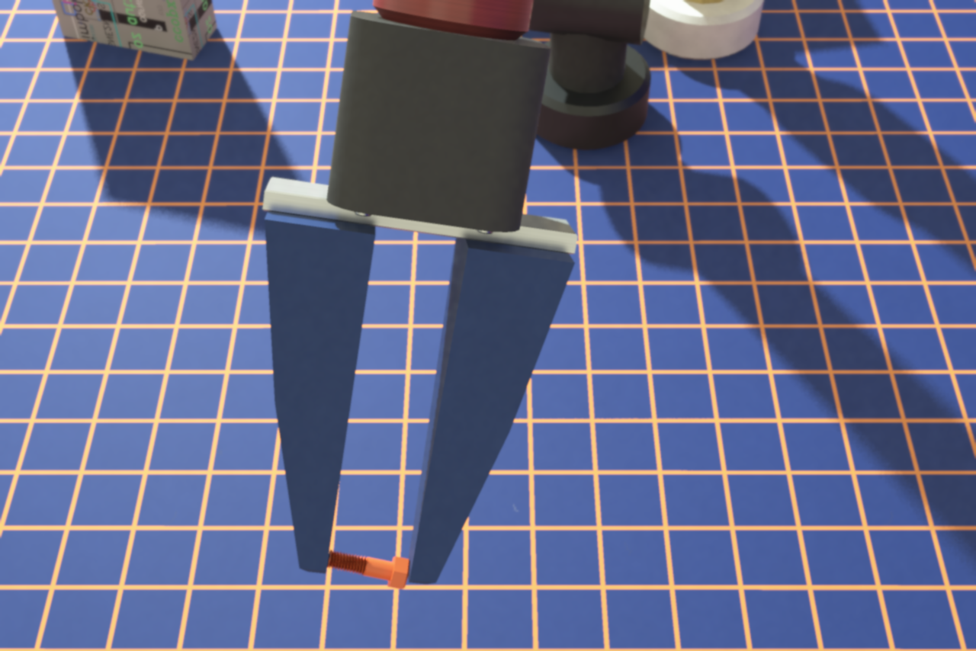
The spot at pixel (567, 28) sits 75 cm from the camera.
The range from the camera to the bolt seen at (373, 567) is 40 cm.
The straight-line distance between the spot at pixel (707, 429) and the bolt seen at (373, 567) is 31 cm.
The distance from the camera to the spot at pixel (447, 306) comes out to 39 cm.
